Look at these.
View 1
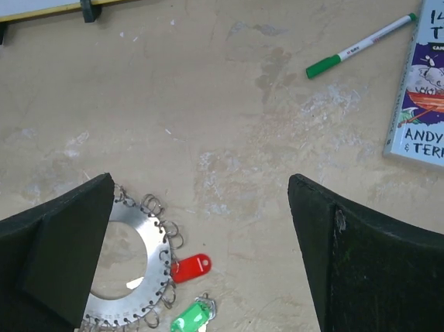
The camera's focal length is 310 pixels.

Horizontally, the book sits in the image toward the right.
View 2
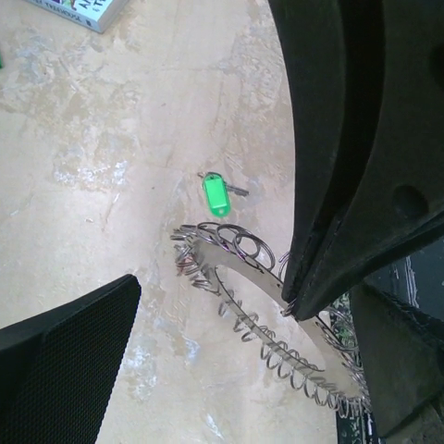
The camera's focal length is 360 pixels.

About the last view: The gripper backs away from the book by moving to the right.
